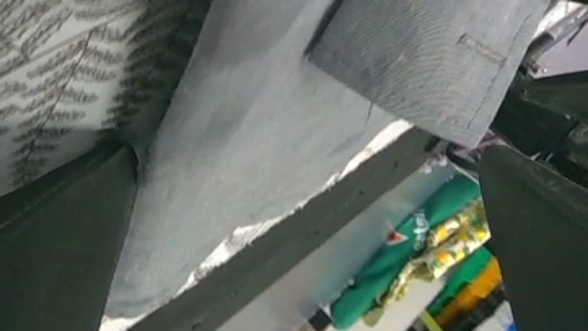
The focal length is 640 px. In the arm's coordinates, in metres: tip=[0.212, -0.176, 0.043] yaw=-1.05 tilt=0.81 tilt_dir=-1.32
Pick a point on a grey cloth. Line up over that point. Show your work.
Grey cloth: pixel (259, 126)
Spot straight below the gripper: (248, 100)
Offset right in the picture ~ 0.004 m
Offset up in the picture ~ -0.023 m
Picture right, in the arm's axes = (cos(yaw), sin(yaw)) = (cos(-1.05), sin(-1.05)) = (0.498, -0.867)
Picture up, in the arm's axes = (-sin(yaw), cos(yaw)) = (0.867, 0.498)
Move = offset right * picture right + offset up * picture up = 0.004 * (0.498, -0.867) + (-0.023) * (0.867, 0.498) = (-0.018, -0.015) m
Target = tip + move = (0.212, -0.176) + (-0.018, -0.015) = (0.194, -0.191) m
Length of the move = sqrt((-0.018)**2 + (-0.015)**2) = 0.023 m
Lined up before moving (within 0.02 m)? 0.023 >= 0.02, so no
